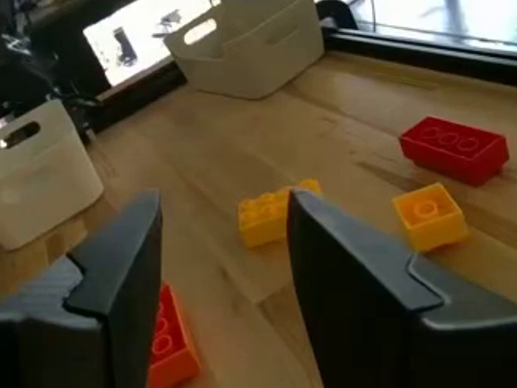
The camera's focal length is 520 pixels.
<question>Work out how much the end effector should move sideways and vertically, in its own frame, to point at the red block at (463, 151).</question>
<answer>Right by 17.5 cm / down by 8.1 cm.</answer>
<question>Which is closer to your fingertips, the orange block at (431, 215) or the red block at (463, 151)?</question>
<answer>The orange block.</answer>
